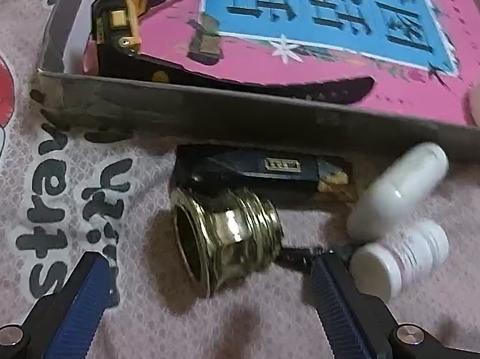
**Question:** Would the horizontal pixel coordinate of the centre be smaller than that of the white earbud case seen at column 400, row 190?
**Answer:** yes

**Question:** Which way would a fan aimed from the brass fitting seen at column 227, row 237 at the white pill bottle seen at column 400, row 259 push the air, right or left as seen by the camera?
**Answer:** right

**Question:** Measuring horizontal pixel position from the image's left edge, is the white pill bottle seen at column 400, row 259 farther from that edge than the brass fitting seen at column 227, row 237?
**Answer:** yes

